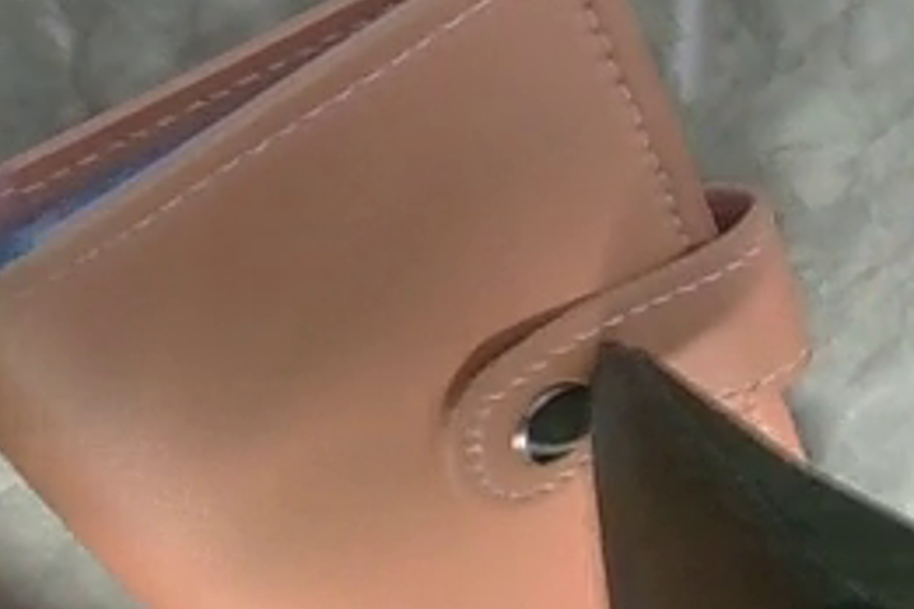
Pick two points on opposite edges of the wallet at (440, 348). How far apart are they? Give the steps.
Real size ~ 7.0 cm
Edge pixels: (106, 564), (698, 183)
Apparent size = sqrt((698 - 106)**2 + (564 - 183)**2) = 704 px
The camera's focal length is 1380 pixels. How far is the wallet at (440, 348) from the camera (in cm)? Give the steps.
Distance = focal length * real size / apparent size = 1380 * 7.0 / 704 = 13.7 cm
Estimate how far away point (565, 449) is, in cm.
14.4
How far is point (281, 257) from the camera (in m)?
0.13
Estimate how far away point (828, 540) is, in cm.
9.0
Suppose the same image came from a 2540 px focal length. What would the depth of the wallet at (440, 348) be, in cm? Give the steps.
Distance = focal length * real size / apparent size = 2540 * 7.0 / 704 = 25.3 cm
